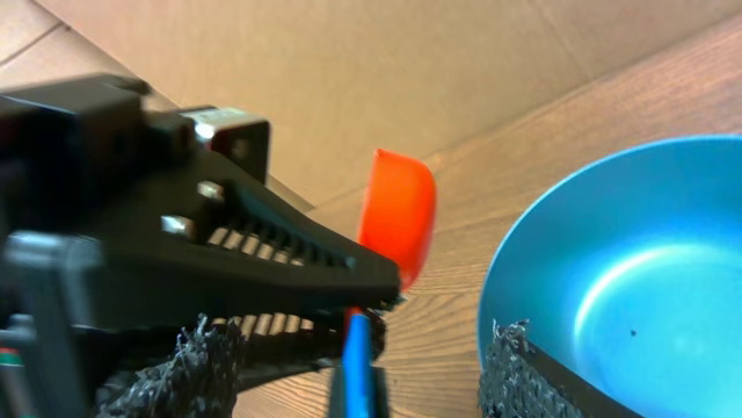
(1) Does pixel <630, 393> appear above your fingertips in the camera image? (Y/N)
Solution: N
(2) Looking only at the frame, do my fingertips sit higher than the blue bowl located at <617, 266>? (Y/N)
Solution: N
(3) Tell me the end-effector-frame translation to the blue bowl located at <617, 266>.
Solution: right 15.6cm / down 6.0cm / forward 12.7cm
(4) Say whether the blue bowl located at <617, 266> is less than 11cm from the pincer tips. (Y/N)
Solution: N
